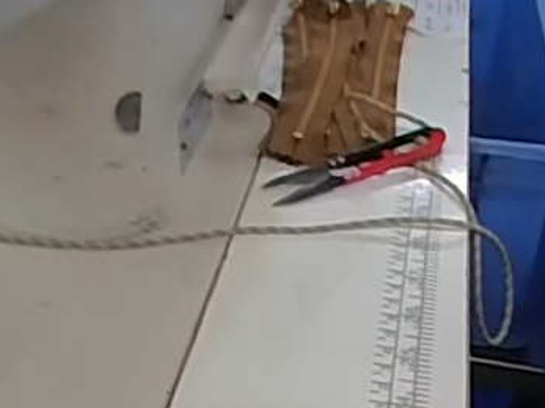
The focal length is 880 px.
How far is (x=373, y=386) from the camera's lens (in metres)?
0.340

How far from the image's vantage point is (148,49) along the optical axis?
14.32 inches

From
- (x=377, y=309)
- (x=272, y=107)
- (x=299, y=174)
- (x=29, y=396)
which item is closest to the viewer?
(x=29, y=396)

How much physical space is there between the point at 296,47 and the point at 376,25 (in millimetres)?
66

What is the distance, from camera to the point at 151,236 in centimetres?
40.7

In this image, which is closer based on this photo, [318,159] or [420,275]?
[420,275]

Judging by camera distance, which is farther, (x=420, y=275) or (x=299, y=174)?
(x=299, y=174)

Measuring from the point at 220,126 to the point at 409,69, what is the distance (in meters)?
0.158

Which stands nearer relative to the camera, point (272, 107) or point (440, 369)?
point (440, 369)

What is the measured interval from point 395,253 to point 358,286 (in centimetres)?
2.9

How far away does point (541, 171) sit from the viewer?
61.1 centimetres

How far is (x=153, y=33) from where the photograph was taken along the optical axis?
0.363 m

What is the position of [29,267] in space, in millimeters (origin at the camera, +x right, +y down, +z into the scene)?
(-106, 28, 392)

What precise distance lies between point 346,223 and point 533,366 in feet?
1.171

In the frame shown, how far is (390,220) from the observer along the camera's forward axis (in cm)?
41.9

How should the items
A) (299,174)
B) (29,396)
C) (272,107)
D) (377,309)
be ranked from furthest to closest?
1. (272,107)
2. (299,174)
3. (377,309)
4. (29,396)

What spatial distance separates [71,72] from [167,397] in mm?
133

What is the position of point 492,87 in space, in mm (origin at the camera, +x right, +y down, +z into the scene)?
(218, -116, 859)

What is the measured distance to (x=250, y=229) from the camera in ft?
1.359

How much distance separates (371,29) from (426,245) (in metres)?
0.221

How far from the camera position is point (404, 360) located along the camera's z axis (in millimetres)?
351

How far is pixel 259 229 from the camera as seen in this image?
41.4 cm

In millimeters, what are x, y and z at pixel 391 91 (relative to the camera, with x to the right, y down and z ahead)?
(72, -68, 525)
